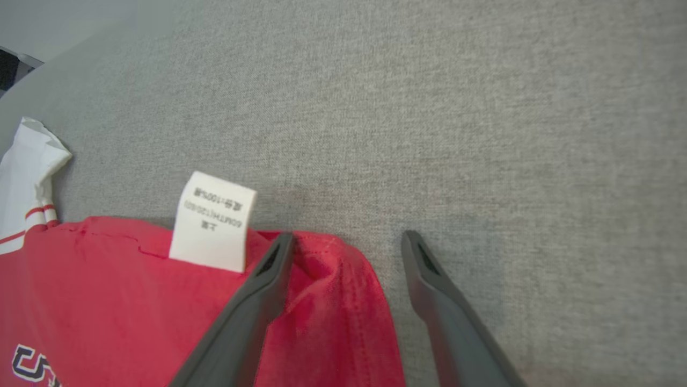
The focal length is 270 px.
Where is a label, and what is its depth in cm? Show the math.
Location: (213, 220)
Edge pixels: (176, 213), (247, 227)
Apparent size = sqrt((247 - 176)**2 + (227 - 213)**2) = 72 px
True size ~ 2.4 cm
Depth = focal length * true size / apparent size = 270 * 2.4 / 72 = 9.0 cm
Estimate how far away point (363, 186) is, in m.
0.104
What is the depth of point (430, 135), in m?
0.099
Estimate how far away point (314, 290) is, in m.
0.091
